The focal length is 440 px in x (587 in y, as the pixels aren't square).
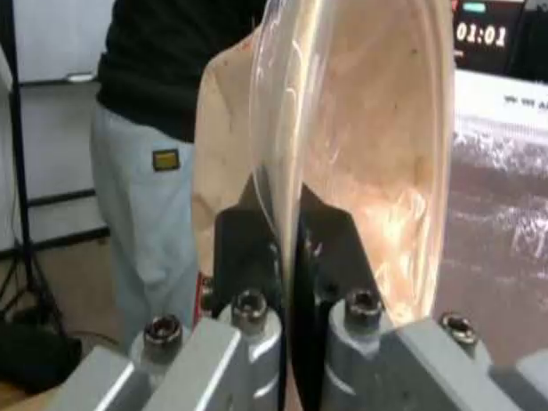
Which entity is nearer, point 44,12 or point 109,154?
point 109,154

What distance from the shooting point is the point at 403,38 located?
0.194 metres

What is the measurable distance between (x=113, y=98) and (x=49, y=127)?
69.76 inches

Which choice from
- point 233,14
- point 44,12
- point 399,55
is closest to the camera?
point 399,55

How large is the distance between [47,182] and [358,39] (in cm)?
255.6

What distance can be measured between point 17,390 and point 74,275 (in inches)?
30.78

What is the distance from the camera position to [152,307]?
2.923ft

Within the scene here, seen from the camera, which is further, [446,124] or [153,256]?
[153,256]

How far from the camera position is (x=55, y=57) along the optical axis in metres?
2.183

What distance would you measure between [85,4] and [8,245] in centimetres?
112.5

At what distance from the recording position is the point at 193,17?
2.462ft

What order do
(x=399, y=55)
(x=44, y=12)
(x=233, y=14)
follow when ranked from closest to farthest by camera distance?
(x=399, y=55) < (x=233, y=14) < (x=44, y=12)

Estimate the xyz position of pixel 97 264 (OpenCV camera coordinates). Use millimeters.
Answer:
(-1026, 257, 2424)

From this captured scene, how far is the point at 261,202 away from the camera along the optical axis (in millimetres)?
132

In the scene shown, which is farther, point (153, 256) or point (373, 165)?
point (153, 256)

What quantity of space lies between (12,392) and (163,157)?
50.20 inches

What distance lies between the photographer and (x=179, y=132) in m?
0.790

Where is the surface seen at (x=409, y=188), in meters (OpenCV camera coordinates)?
(0.068, -0.007, 0.224)

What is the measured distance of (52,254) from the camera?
2462 mm

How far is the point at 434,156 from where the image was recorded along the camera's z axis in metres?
0.220

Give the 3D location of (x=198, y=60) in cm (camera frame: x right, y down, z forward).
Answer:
(-13.8, -19.9, 77.5)

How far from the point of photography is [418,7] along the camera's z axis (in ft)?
0.611

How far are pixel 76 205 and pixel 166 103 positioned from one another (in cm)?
198.2
